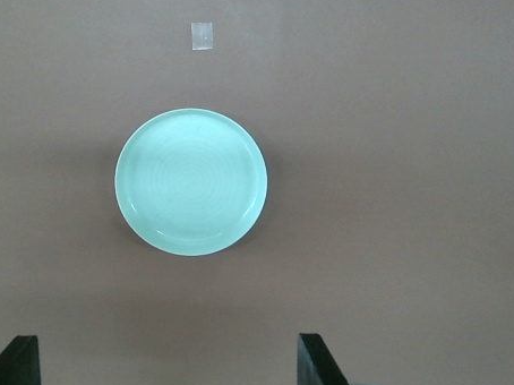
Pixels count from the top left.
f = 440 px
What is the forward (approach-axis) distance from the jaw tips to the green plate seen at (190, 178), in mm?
385mm
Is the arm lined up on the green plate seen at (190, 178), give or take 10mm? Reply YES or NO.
NO
